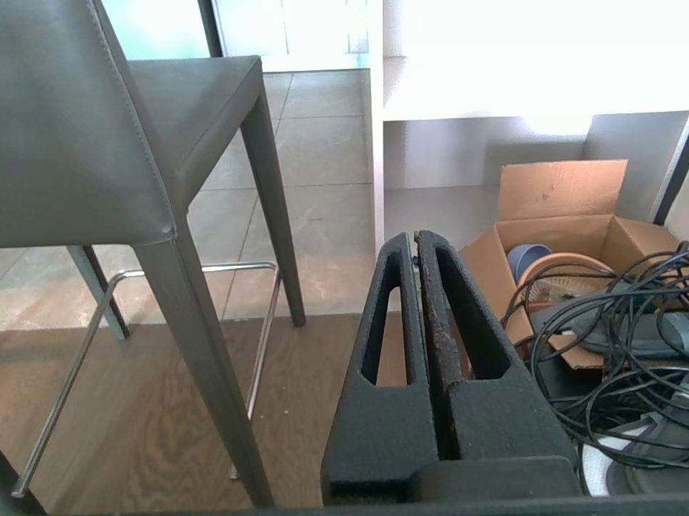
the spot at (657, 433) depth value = 452 millimeters
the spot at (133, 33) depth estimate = 2286 millimeters
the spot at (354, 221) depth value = 1335 millimeters
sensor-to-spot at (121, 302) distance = 1123 millimeters
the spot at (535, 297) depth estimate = 777 millimeters
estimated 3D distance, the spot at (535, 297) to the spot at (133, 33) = 2320 millimeters
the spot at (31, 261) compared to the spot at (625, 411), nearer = The spot at (625, 411)
